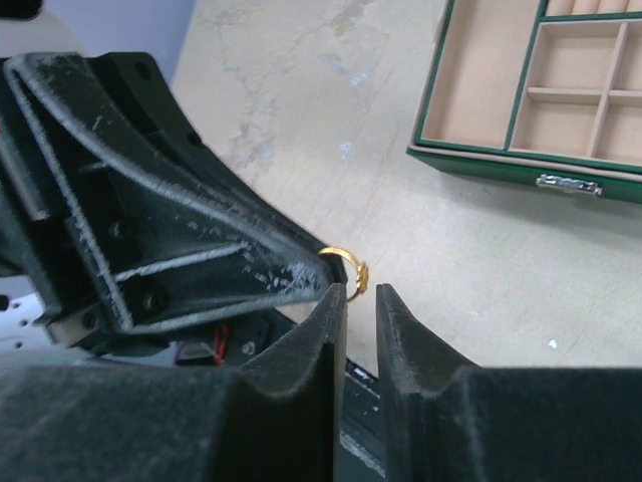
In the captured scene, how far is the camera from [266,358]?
0.278 ft

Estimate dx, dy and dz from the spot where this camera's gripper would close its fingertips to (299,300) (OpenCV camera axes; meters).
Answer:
(-0.021, 0.004, 0.008)

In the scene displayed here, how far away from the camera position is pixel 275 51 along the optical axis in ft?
1.653

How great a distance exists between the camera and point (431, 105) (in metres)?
0.306

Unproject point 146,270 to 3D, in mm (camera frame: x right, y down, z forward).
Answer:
(-62, 11, 164)

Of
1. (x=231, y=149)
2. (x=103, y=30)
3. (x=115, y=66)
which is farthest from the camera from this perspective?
(x=103, y=30)

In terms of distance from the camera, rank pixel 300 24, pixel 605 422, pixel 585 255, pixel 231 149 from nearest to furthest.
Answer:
pixel 605 422
pixel 585 255
pixel 300 24
pixel 231 149

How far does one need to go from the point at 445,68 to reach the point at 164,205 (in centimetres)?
23.3

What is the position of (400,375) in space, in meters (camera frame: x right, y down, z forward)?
(0.014, 0.023, 0.072)

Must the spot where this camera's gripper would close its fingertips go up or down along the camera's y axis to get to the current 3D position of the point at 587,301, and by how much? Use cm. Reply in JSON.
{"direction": "down", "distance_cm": 2.4}

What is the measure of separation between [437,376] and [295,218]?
395 millimetres

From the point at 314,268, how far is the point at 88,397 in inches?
4.60

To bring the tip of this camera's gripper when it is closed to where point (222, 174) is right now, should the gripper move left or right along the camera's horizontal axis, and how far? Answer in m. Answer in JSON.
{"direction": "left", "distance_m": 0.051}

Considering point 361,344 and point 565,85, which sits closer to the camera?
point 565,85

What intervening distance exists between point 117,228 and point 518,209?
0.879 feet

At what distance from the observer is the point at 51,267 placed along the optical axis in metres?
0.163

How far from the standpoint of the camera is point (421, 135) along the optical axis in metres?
0.306

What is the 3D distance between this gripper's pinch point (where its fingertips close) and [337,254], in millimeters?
16

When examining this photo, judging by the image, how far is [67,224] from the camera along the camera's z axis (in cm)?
16.4

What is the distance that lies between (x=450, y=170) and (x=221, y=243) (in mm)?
232

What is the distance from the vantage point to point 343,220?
42.0 cm

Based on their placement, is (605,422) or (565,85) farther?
(565,85)

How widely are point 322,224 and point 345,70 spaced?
0.154 metres

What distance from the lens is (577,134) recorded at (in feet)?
0.830

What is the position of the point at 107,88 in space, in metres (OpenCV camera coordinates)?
(-0.078, -0.056, 0.169)

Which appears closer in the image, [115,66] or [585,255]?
[115,66]

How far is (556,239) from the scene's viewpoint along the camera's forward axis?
0.969 feet
